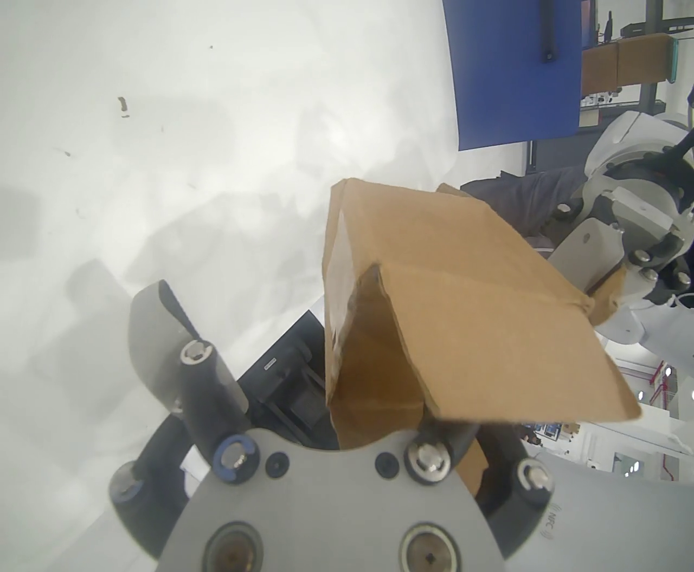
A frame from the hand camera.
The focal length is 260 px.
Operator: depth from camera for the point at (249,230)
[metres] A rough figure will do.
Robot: 0.22
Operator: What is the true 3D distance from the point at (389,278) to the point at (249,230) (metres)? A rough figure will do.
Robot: 0.18
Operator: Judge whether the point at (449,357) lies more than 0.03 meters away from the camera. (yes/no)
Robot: Yes.
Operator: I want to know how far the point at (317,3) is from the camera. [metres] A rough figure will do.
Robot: 0.23
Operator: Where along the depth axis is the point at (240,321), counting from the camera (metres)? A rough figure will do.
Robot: 0.23
